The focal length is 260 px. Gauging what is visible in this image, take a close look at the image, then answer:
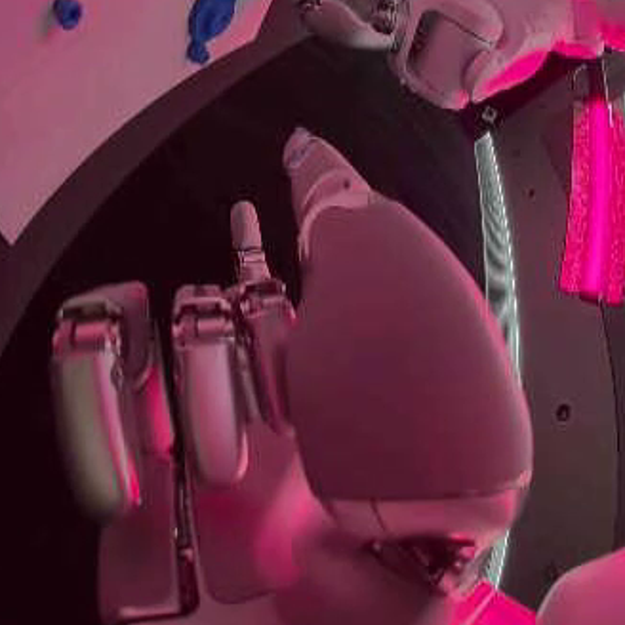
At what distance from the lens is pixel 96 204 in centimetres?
23.5

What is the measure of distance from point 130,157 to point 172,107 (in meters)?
0.08

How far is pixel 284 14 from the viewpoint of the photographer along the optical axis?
0.33 meters

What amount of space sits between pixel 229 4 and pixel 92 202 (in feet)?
0.78

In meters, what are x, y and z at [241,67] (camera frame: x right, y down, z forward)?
(-0.132, -0.347, 0.363)

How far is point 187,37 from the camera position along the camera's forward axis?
0.18 meters

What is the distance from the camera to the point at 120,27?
10.4 centimetres

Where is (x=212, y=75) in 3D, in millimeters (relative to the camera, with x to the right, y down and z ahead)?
(-153, -278, 298)

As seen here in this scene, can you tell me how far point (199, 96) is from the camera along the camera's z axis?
1.013 ft

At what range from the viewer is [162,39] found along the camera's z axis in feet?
0.50

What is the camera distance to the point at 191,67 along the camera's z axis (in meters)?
0.23

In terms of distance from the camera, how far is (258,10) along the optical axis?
0.25 meters

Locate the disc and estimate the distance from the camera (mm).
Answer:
(208, 8), 158 mm

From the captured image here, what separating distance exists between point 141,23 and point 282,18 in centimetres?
34.7

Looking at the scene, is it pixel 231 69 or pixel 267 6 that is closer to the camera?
pixel 267 6

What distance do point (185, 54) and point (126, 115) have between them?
0.08 meters
